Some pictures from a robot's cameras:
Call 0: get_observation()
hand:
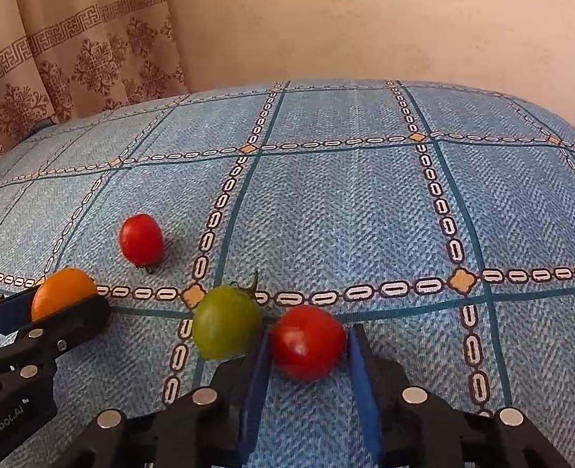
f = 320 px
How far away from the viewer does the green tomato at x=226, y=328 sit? 4.5in
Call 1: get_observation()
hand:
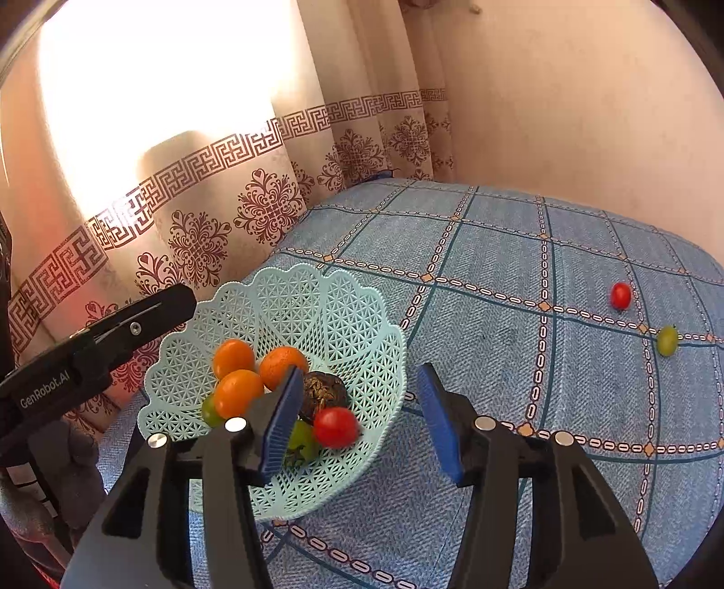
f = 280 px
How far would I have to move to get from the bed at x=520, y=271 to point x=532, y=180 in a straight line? 33.4in
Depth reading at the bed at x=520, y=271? 10.4in
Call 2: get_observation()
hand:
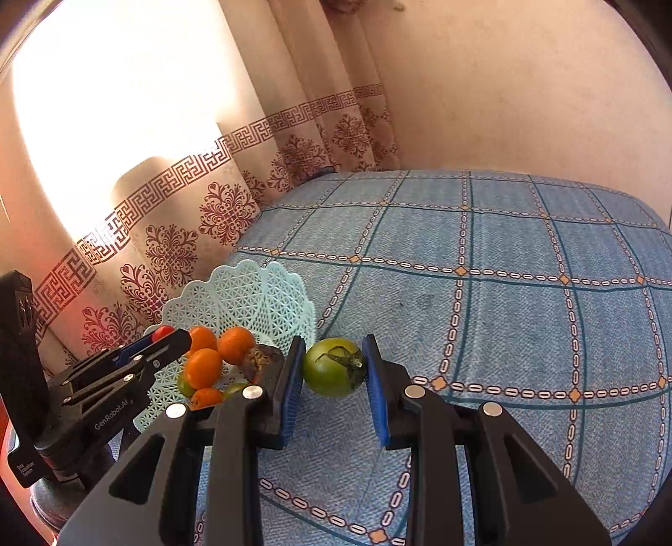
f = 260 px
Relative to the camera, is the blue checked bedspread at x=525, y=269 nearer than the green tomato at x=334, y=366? No
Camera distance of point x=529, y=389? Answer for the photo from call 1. 6.9in
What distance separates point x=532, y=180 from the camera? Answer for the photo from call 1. 32.7in
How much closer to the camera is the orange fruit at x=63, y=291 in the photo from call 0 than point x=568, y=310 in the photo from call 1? 3.4in
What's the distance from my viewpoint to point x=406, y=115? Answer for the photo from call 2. 34.7in
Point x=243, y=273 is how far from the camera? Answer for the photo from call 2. 11.0in
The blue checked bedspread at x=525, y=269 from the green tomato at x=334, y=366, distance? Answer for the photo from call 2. 9.7in
